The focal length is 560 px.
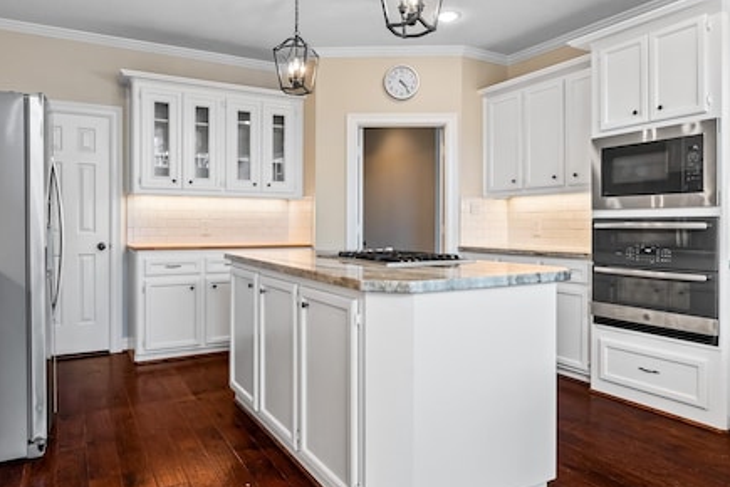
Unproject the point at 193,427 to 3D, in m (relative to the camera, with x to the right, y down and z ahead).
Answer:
(-0.93, 1.00, 3.00)

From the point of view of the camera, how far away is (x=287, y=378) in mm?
2510

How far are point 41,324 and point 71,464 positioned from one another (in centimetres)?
65

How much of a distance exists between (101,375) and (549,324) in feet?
10.6

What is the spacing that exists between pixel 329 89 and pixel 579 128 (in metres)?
2.13

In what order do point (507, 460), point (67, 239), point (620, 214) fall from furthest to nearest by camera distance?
point (67, 239) > point (620, 214) > point (507, 460)

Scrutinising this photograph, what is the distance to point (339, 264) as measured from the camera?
8.12 ft

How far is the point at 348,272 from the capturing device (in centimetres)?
209

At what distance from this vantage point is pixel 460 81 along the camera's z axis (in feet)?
16.2

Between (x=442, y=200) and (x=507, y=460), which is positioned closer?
(x=507, y=460)

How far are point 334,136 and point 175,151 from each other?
1.39 meters

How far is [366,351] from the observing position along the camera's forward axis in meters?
1.92

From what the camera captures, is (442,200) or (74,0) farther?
(442,200)

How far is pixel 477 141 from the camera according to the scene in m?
5.03

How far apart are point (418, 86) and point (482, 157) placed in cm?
85

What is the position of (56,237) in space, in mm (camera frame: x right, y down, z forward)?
(-1572, -31, 2760)

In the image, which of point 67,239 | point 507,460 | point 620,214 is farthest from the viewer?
point 67,239

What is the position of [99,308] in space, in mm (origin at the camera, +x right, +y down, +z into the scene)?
(-2235, 542, 4590)

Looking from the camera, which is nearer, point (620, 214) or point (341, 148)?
point (620, 214)

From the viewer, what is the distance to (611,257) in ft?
11.8

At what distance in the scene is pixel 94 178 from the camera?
14.8ft

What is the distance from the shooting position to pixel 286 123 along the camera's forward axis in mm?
5161

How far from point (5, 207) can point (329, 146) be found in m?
2.96
